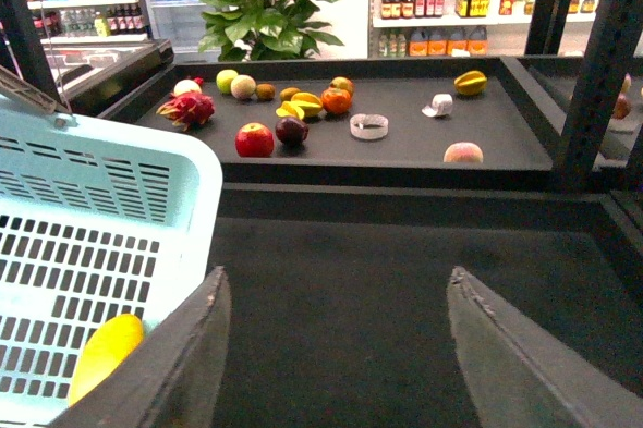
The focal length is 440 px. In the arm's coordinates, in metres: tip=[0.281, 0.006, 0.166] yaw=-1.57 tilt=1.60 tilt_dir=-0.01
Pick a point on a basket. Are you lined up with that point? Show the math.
Basket: pixel (77, 176)
Spot straight below the gripper: below the image
Offset right in the image ≈ -0.221 m
Offset up in the image ≈ 0.282 m
Image right, in the arm's axes = (cos(yaw), sin(yaw)) = (cos(-1.57), sin(-1.57)) = (0.001, -1.000)
Image up, in the arm's axes = (-sin(yaw), cos(yaw)) = (1.000, 0.001)
Move = offset right × image right + offset up × image up = -0.221 × (0.001, -1.000) + 0.282 × (1.000, 0.001) = (0.282, 0.221) m
Goal = tip + move = (0.281, 0.006) + (0.282, 0.221) = (0.563, 0.227) m
Distance to move = √(0.282² + 0.221²) = 0.358 m
Lined up (within 0.02 m)? 0.358 ≥ 0.02, so no
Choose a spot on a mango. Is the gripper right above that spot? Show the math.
Mango: pixel (107, 355)
Spot straight below the gripper: below the image
Offset right in the image ≈ -0.198 m
Offset up in the image ≈ 0.191 m
Image right, in the arm's axes = (cos(yaw), sin(yaw)) = (cos(-1.57), sin(-1.57)) = (0.001, -1.000)
Image up, in the arm's axes = (-sin(yaw), cos(yaw)) = (1.000, 0.001)
Move = offset right × image right + offset up × image up = -0.198 × (0.001, -1.000) + 0.191 × (1.000, 0.001) = (0.191, 0.198) m
Goal = tip + move = (0.281, 0.006) + (0.191, 0.198) = (0.472, 0.204) m
Distance to move = √(0.191² + 0.198²) = 0.275 m
Lined up (within 0.02 m)? 0.275 ≥ 0.02, so no
